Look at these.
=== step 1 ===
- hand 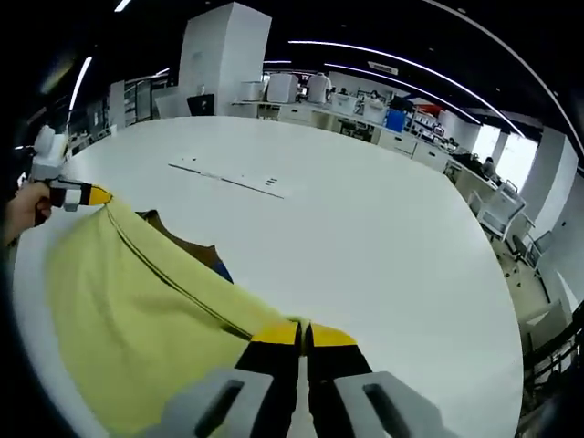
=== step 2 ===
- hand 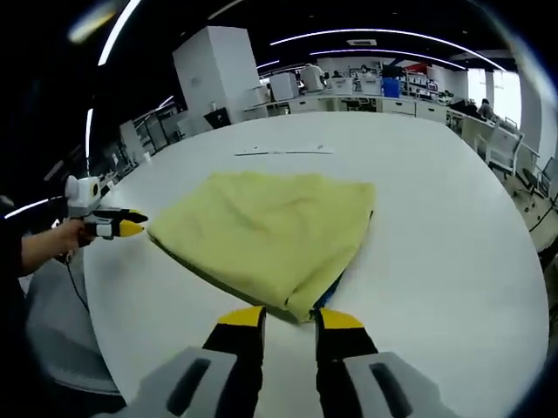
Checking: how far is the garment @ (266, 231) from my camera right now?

about 22.4 cm

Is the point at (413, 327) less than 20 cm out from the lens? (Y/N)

Y

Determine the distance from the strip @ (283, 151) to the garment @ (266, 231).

about 28.9 cm

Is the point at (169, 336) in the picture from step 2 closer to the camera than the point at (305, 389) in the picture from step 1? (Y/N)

N

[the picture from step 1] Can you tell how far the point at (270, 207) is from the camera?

about 24.8 cm

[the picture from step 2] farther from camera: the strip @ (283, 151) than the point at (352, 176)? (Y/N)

Y

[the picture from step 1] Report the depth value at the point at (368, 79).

about 447.9 cm

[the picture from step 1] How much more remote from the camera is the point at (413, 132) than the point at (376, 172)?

about 440.8 cm

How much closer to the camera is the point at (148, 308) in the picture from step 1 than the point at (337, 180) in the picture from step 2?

17.5 cm

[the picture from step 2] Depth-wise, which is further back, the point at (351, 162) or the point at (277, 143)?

the point at (277, 143)

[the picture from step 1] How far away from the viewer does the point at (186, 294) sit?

about 13.3 cm

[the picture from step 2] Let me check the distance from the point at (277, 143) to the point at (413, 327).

about 53.4 cm

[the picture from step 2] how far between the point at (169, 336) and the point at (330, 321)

about 16.9 cm

